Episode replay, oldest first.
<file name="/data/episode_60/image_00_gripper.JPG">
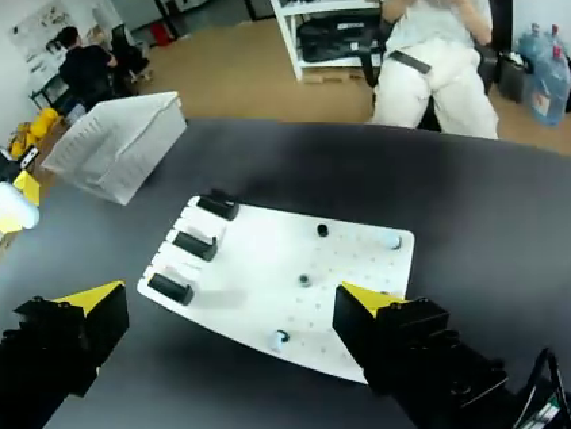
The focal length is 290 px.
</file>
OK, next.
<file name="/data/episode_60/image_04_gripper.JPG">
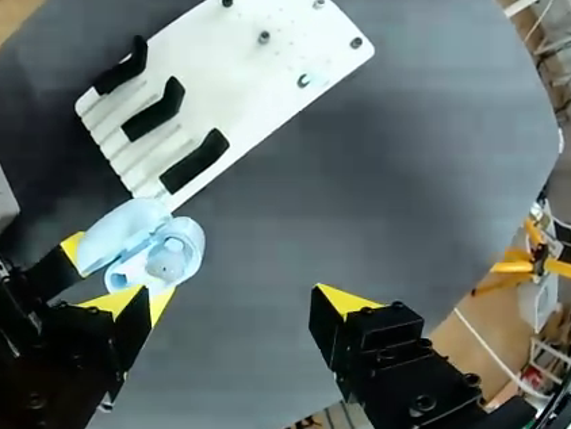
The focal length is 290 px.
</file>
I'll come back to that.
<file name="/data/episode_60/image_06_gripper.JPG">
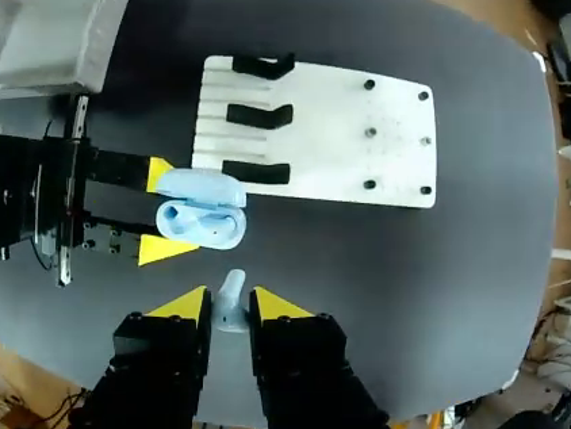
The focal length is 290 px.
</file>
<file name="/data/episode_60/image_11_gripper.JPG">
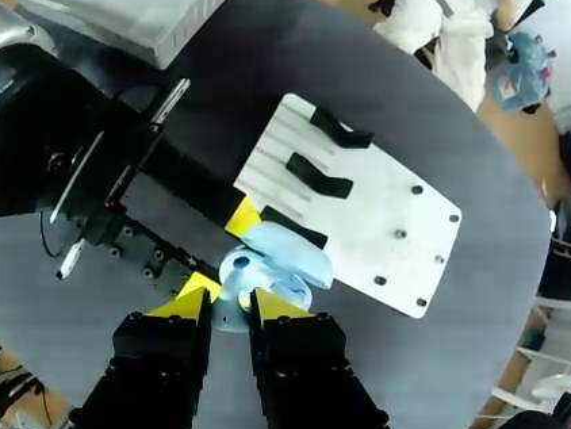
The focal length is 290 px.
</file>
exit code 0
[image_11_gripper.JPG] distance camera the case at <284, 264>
0.13 m
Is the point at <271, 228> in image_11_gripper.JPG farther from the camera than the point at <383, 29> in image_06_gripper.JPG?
no
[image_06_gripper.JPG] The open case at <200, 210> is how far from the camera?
0.15 m
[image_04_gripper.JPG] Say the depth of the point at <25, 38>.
0.20 m
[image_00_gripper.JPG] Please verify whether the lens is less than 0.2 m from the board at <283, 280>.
no
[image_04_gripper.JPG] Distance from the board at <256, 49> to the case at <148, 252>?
0.23 m
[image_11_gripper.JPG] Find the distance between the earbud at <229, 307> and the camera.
0.12 m
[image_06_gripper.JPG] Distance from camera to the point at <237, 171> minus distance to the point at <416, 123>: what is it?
-0.05 m
